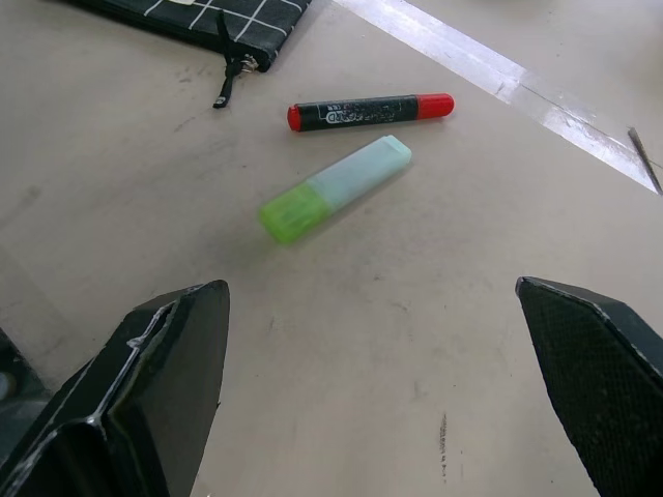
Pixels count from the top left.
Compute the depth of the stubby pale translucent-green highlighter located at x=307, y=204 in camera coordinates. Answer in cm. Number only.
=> 23.2
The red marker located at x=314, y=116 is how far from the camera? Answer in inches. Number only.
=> 10.1
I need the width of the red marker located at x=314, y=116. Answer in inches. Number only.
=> 0.6
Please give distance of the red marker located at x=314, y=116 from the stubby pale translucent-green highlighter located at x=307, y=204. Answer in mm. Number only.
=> 64
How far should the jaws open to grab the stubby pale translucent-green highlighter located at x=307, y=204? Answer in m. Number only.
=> 0.025
